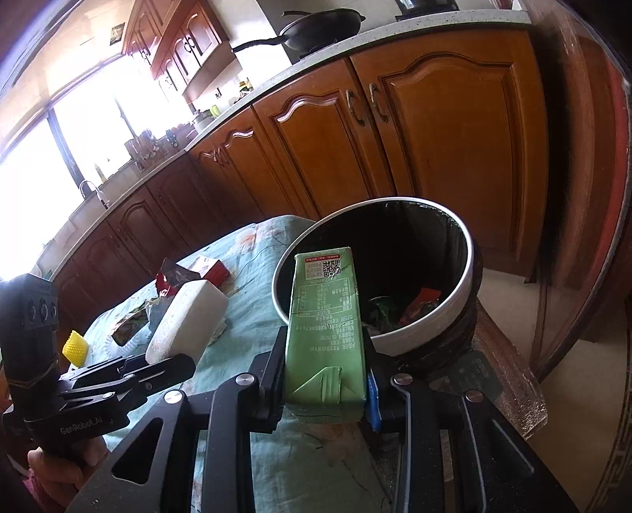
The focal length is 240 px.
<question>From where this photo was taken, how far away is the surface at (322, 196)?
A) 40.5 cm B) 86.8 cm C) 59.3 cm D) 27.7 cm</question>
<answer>B</answer>
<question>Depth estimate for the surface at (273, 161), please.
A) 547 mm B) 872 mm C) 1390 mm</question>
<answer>B</answer>
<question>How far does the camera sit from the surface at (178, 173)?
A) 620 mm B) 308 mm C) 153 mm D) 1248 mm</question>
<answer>D</answer>
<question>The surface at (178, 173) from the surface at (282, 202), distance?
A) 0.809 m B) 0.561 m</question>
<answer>A</answer>
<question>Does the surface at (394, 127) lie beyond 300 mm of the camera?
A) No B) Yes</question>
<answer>B</answer>
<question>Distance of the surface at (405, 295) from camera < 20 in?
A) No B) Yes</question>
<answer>B</answer>
